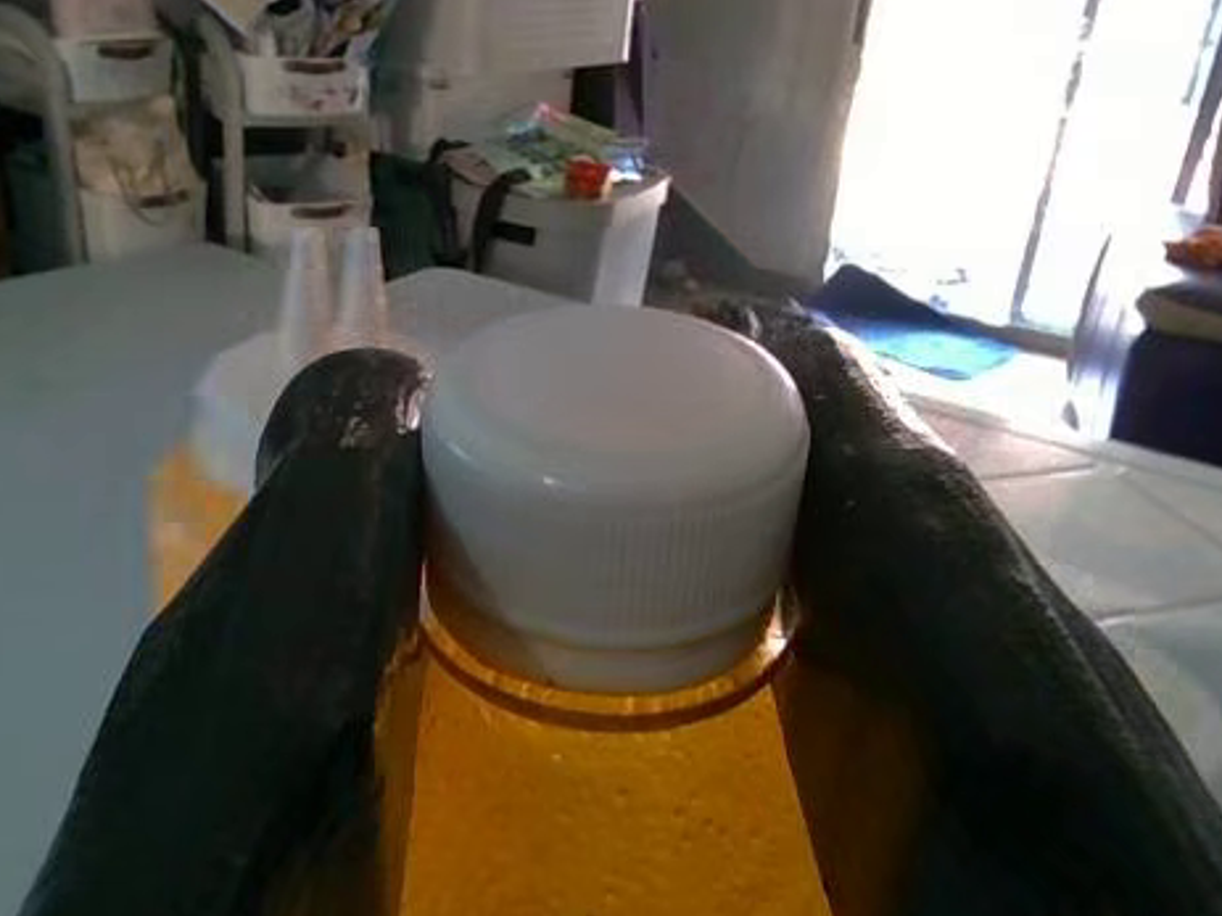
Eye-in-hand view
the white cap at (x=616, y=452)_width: 1.0 inches
